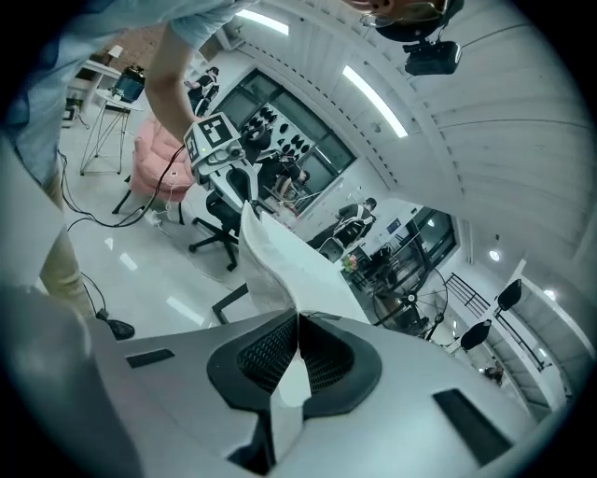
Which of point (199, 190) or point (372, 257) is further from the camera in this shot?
point (372, 257)

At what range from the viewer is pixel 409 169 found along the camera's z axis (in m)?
2.248

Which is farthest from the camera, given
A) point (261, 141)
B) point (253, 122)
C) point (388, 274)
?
point (388, 274)

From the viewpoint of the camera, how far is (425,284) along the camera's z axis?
3.665 ft

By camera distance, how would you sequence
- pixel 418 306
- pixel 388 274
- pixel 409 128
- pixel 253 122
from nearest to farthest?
pixel 418 306, pixel 409 128, pixel 253 122, pixel 388 274

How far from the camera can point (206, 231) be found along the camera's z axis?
1.340 m

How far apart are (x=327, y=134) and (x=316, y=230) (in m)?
2.434

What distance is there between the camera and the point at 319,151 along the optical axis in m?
3.152

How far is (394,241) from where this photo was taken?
13.732 ft

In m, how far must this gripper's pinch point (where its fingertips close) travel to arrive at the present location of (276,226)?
0.592

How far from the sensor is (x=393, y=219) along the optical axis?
11.728 feet

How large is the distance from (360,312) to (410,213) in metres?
4.271

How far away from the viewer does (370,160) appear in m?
2.906

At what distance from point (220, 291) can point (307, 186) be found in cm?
314.8

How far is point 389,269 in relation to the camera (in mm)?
3905

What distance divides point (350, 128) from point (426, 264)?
591.9 centimetres

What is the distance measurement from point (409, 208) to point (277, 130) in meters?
4.159

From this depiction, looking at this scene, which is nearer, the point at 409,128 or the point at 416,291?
the point at 416,291

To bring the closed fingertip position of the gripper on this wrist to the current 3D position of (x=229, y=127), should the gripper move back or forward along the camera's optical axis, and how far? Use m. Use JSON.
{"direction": "forward", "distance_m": 0.097}

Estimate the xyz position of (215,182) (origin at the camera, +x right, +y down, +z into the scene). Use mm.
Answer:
(-157, -110, 229)

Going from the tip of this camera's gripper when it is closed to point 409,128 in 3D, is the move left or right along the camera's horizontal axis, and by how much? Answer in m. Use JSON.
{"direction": "right", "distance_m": 1.687}

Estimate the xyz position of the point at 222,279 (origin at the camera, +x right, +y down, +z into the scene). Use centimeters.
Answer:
(-66.4, 33.0, 111.1)

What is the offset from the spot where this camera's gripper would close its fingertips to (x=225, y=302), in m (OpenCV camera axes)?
(-0.459, 0.328, 0.684)

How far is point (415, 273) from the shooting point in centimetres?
484.3

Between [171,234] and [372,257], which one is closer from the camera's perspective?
[171,234]

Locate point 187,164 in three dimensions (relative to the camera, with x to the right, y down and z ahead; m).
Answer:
(-0.964, -0.664, 0.944)

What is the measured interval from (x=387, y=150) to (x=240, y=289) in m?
3.538
